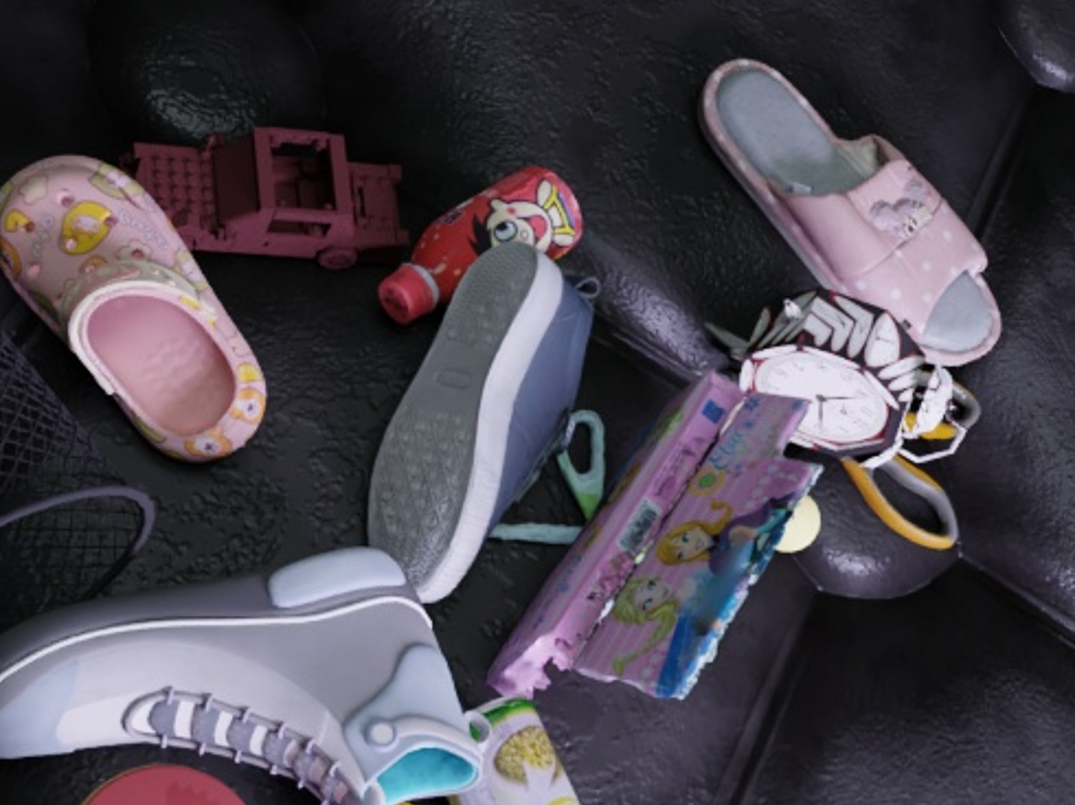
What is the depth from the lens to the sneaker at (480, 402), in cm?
120.6
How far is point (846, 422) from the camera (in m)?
1.342
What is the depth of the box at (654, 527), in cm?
117.3
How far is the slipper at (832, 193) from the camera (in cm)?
140.3
